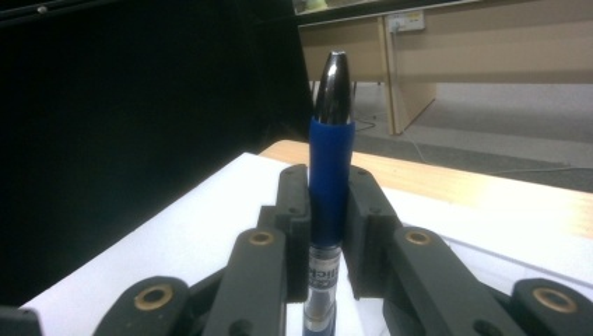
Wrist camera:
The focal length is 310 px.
> What's the distance to point column 445, row 164 from the camera position, in meters?
1.526
> Could you check if the blue pen seen at column 329, row 182 is closer to the camera than 0.17 metres? True or false?
True.
> Who's farther from the camera here, point column 411, row 160 or point column 234, row 69?
point column 411, row 160
> Relative to point column 165, row 42, how far back does point column 555, row 111 sit, in meters?
0.635
> What is the true 3D distance from the blue pen seen at column 329, row 182 to point column 165, row 42, in meters?
1.136
> Judge whether point column 154, row 140 lies more than 0.6 metres away from the camera. True or false?
True.
> depth from camera for point column 323, row 143
Answer in meters.
0.081
> What is the Euclidean distance between point column 555, row 111 and point column 411, row 160, in meters?
0.863
